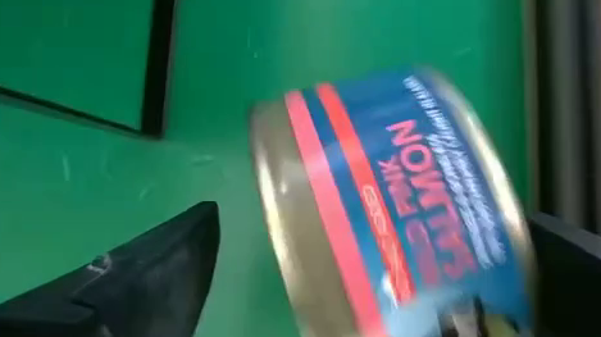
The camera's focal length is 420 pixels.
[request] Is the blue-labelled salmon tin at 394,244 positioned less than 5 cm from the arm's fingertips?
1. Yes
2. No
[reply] 1
